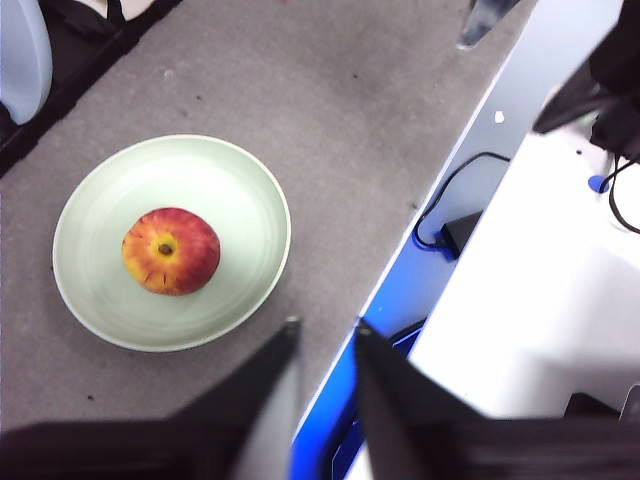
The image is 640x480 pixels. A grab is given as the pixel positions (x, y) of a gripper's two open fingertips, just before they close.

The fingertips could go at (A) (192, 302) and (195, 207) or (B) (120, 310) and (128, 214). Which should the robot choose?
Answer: A

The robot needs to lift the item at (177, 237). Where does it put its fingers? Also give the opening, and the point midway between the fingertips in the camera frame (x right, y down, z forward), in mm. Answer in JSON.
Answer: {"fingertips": [[132, 295], [218, 220]], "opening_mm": 90, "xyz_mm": [-123, 13, 372]}

